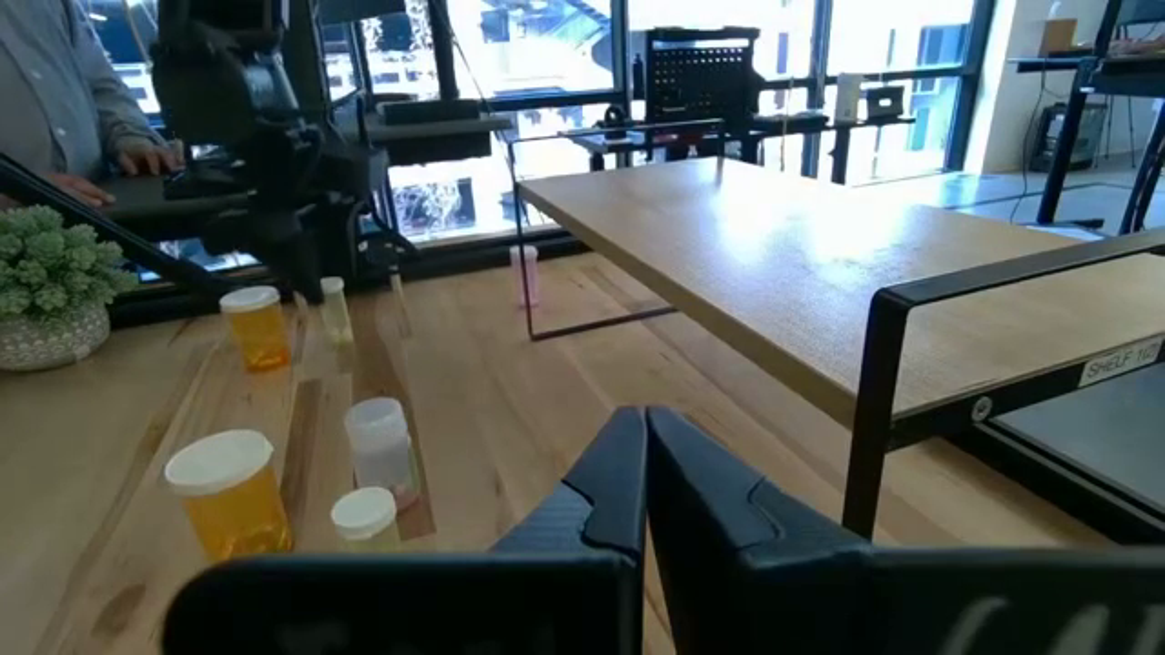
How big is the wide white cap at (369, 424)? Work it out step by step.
Physical span ≈ 3.2 cm
Opposite edges: (345, 429), (404, 417)
Span in pixels = √((404 − 345)² + (429 − 417)²) = 60 px
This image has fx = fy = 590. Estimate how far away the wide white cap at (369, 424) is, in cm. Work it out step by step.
Distance = focal length × physical span / span in pixels = 590 × 3.2 / 60 = 31.5 cm
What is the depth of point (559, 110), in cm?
370.4
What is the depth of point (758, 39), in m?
2.614
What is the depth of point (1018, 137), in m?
4.149
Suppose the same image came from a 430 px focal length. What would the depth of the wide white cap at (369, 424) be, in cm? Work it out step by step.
Distance = focal length × physical span / span in pixels = 430 × 3.2 / 60 = 22.9 cm
